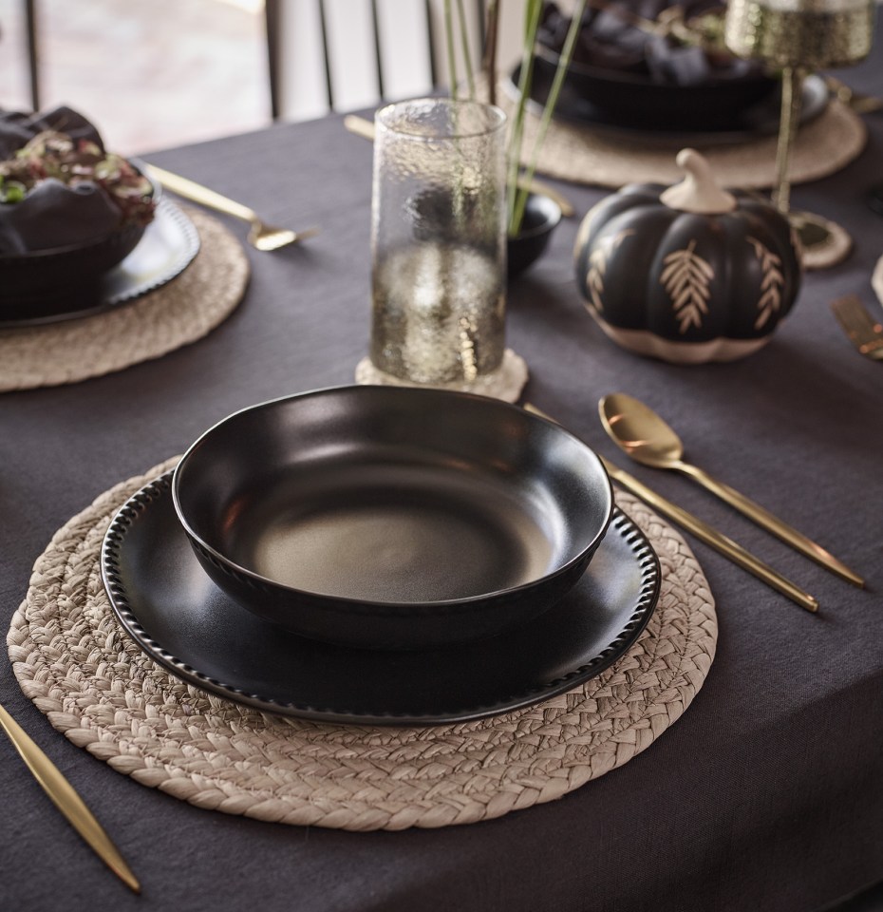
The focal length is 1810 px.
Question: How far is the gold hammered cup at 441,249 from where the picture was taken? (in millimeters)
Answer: 1114 millimeters.

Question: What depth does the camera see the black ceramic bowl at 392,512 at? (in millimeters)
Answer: 985 millimeters.

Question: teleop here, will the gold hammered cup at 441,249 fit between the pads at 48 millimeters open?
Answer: No.

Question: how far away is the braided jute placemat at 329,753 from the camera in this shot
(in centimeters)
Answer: 84.6 centimeters.

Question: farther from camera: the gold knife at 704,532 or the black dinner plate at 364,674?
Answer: The gold knife.

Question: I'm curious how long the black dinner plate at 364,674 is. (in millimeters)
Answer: 243 millimeters.

